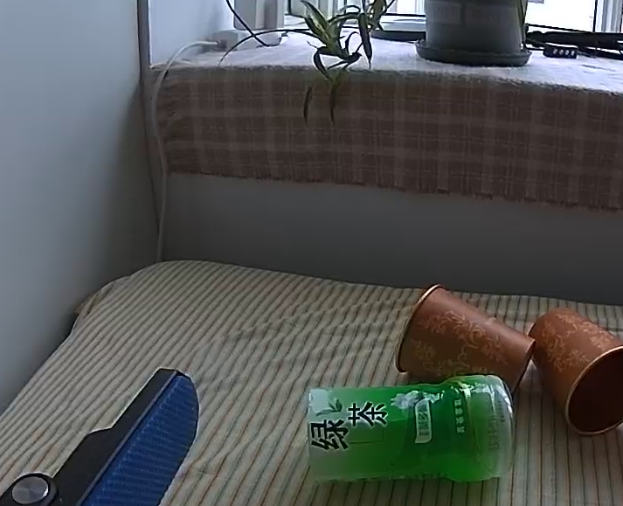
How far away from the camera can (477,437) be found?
274 millimetres

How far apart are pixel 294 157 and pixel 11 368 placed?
0.38 meters

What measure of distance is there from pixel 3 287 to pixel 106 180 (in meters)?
0.19

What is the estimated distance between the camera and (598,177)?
0.51m

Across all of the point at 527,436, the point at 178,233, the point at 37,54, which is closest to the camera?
the point at 527,436

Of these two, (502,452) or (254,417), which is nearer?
(502,452)

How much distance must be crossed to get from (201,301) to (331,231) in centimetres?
18.8

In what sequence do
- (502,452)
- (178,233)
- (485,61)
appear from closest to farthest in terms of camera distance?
1. (502,452)
2. (485,61)
3. (178,233)

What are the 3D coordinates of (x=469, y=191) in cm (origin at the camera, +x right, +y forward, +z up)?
(17.0, 56.0, 6.6)

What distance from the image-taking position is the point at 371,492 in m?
0.31

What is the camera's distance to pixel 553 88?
489 mm

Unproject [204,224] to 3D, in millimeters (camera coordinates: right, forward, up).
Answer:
(-136, 673, 35)

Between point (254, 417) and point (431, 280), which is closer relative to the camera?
point (254, 417)

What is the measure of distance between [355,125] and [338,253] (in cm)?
15.3

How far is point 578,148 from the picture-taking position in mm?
504

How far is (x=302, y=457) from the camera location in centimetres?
33.4

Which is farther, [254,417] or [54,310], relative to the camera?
[54,310]

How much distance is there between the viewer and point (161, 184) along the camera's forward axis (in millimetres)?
666

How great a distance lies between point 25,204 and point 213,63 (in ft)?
0.91

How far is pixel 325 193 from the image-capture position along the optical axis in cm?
60.9

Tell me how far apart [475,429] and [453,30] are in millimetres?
486

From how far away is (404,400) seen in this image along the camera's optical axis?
0.30 metres

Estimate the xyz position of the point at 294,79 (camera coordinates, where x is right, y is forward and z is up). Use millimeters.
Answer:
(-23, 565, 186)
